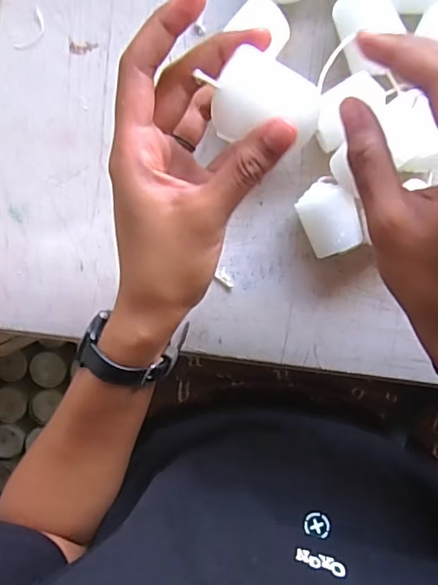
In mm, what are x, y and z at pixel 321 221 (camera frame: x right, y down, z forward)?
(70, -46, 354)

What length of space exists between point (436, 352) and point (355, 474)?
0.148 m

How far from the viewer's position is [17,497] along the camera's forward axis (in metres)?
0.357

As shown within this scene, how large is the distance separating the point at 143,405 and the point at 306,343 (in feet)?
0.431

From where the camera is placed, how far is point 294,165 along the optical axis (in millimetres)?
384

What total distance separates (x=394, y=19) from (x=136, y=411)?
30.1 cm

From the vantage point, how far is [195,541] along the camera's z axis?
0.250 m

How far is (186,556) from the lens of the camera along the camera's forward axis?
9.36 inches

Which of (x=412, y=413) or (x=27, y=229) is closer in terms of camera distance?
(x=27, y=229)

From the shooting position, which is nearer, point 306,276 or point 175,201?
point 175,201

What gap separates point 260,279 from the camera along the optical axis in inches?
15.29

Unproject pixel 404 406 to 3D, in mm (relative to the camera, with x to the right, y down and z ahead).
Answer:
(167, 104, 451)

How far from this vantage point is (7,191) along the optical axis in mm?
398

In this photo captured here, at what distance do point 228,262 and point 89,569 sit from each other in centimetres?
22.8

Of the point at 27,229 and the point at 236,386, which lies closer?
the point at 27,229

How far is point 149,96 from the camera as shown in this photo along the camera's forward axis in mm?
260

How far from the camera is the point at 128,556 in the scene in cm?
23.7

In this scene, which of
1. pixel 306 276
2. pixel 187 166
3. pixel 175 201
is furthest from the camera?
pixel 306 276

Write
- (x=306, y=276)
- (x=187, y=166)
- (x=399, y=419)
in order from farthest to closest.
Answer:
(x=399, y=419)
(x=306, y=276)
(x=187, y=166)

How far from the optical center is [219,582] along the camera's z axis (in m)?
0.225

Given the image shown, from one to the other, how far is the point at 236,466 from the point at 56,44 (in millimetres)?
325

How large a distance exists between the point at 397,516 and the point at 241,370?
0.614ft

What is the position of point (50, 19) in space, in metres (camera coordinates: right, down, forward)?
(-0.118, -0.189, 0.389)
